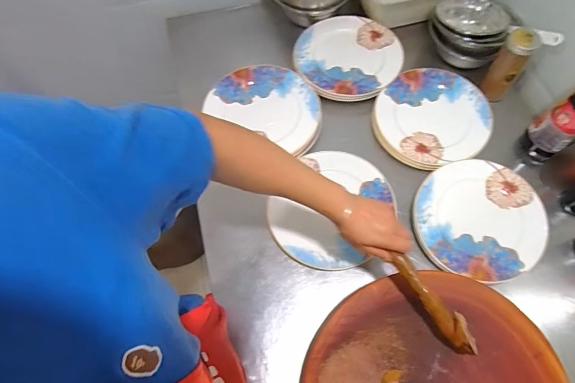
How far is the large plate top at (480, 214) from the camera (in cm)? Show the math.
Edges: (411, 221), (548, 221)
Real size ≈ 27.3 cm
Size in pixels = 548 - 411 = 137 px
Focal length ≈ 320 px
Depth = focal length × real size / size in pixels = 320 × 27.3 / 137 = 63.8 cm
